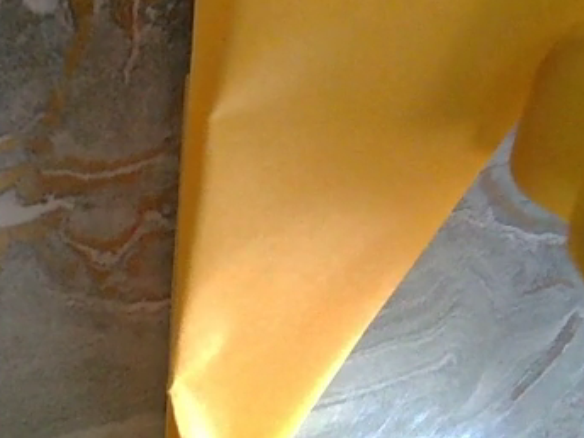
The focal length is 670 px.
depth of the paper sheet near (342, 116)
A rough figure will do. 8 centimetres
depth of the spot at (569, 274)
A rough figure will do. 14 centimetres
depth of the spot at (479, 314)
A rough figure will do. 12 centimetres
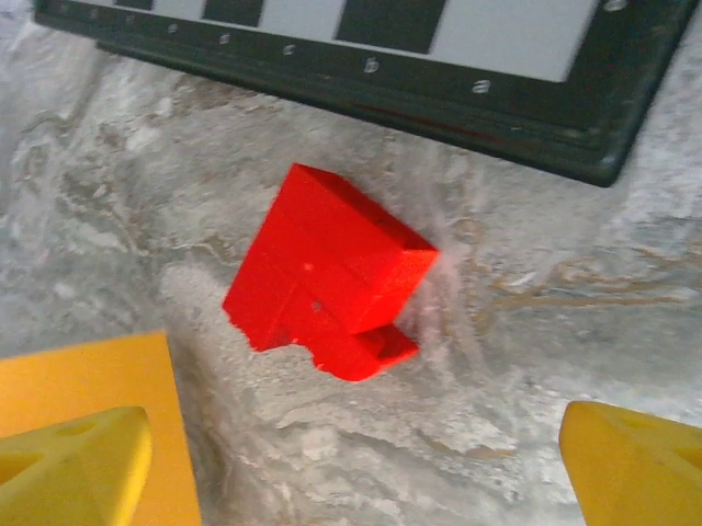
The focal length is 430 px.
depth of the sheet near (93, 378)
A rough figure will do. 21 centimetres
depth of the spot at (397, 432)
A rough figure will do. 19 centimetres
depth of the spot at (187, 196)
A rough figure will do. 26 centimetres
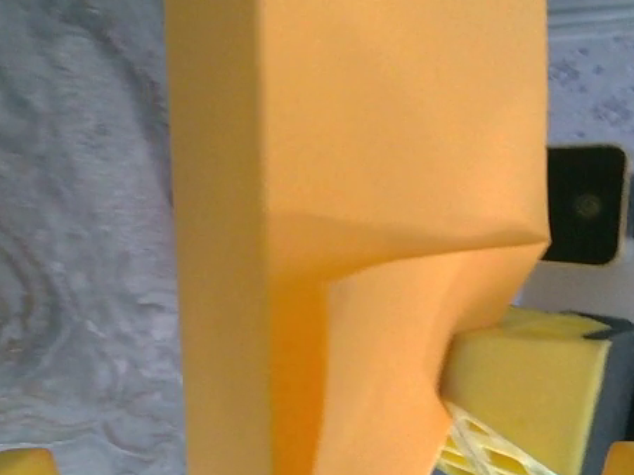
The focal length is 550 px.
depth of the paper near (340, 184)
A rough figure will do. 10 centimetres
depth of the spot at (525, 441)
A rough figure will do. 12 centimetres
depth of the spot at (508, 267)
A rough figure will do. 14 centimetres
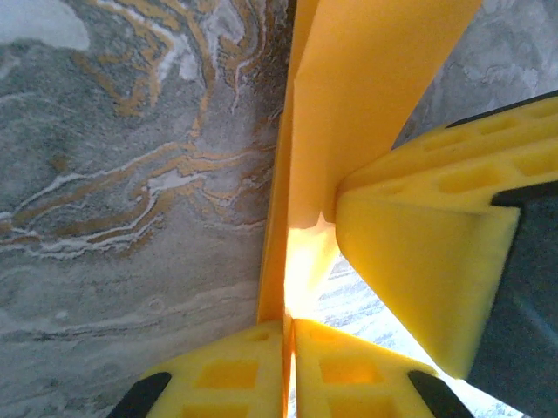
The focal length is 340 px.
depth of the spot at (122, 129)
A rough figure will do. 6 centimetres
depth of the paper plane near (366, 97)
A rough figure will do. 8 centimetres
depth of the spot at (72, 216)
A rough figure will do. 6 centimetres
